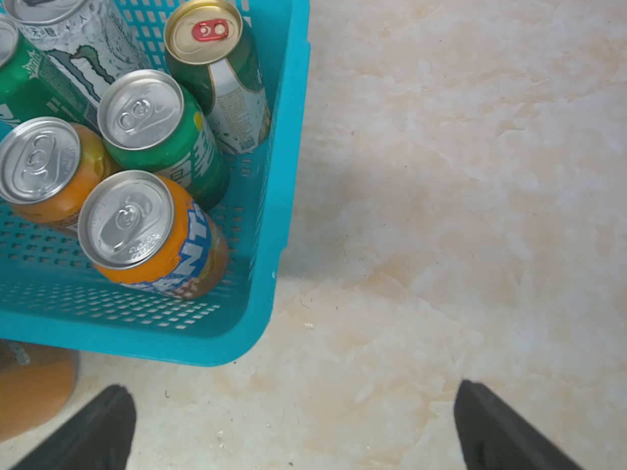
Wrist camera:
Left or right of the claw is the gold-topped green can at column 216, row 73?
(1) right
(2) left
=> 2
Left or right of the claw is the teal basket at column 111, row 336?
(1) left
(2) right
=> 1
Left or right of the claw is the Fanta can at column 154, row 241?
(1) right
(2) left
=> 2
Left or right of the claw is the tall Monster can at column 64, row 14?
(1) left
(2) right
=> 1
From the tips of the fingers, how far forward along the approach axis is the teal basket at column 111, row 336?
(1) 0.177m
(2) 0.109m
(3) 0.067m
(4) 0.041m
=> 3
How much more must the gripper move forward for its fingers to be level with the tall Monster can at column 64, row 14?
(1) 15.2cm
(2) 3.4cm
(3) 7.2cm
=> 1
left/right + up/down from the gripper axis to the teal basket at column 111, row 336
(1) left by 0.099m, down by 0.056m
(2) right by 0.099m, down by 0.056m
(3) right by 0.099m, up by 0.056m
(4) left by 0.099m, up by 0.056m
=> 1
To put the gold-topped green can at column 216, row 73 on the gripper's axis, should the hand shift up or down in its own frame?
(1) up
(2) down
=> 1
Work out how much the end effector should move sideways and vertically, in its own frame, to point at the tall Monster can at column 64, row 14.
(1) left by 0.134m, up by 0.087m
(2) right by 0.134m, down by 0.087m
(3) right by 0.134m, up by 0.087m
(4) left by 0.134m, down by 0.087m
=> 1
